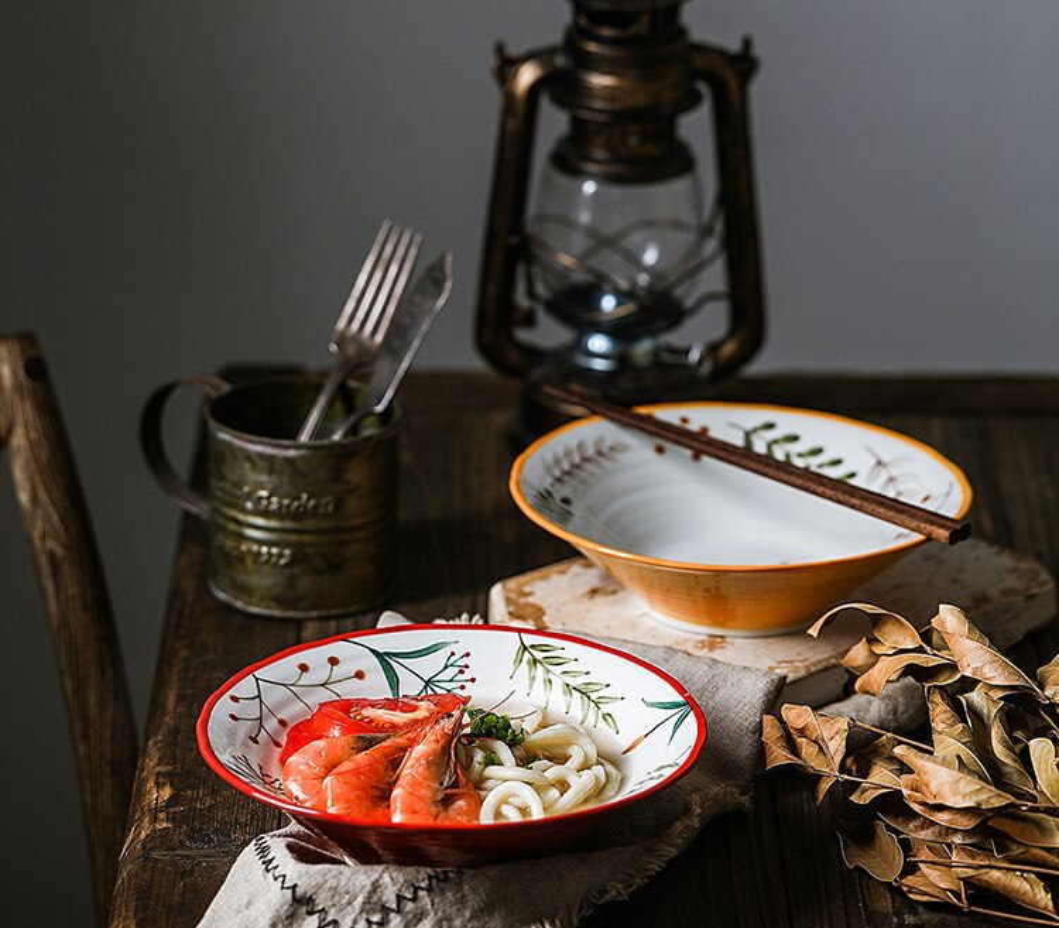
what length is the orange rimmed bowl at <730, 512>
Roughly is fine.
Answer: Around 0.22 m.
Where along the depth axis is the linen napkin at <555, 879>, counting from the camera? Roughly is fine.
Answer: Around 0.91 m.
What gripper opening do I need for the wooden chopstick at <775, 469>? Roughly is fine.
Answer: Around 0.01 m.
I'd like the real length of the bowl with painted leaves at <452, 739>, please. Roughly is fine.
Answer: Around 0.20 m.
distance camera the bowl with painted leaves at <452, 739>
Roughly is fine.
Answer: Around 0.92 m.
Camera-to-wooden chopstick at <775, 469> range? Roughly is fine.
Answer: Around 1.12 m.
